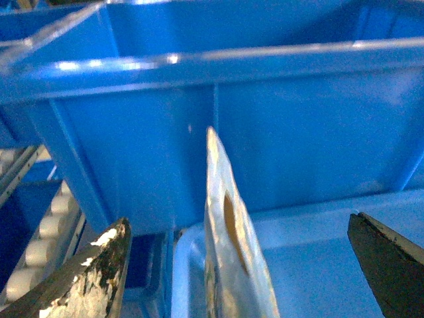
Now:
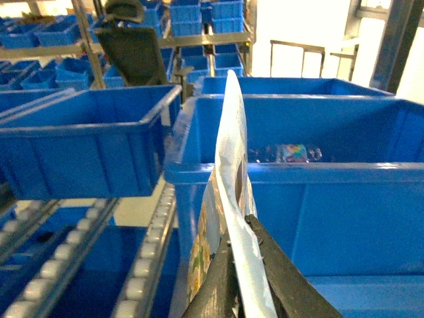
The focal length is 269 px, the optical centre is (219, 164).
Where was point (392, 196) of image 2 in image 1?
[341, 95]
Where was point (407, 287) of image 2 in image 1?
[359, 211]
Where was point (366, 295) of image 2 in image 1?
[313, 226]
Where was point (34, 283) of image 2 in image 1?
out of view
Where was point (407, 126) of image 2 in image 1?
[369, 27]
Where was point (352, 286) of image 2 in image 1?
[296, 218]
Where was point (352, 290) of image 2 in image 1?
[297, 223]
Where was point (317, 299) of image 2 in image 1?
on the gripper
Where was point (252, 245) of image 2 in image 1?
on the gripper
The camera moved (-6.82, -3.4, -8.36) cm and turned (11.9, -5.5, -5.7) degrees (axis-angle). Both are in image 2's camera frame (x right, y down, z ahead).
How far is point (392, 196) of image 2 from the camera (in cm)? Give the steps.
In image 1: (341, 95)
Lens distortion: small
With the camera's turn undone = (341, 95) rotated by (-11.9, 5.5, 5.7) degrees = (374, 164)
Disparity in y = 164 - 196 = -32 px
Pixels from centre = 164 - 164 = 0 px
Depth = (focal length × move down - pixels from centre × move ahead) / disparity = (269 × (-3.4) - 0 × (-8.36)) / (-32) = (-914.6 - 0) / (-32) = -914.6 / (-32) = 28.6 cm
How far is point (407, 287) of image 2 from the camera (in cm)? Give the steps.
In image 1: (359, 211)
Lens distortion: small
With the camera's turn undone = (359, 211) rotated by (-11.9, 5.5, 5.7) degrees = (396, 294)
Disparity in x = 396 - 407 = -11 px
Pixels from centre = 396 - 219 = 177 px
Depth = (focal length × move right - pixels from centre × move ahead) / disparity = (269 × (-6.82) - 177 × (-8.36)) / (-11) = (-1834.58 - (-1479.72)) / (-11) = -354.86 / (-11) = 32.3 cm
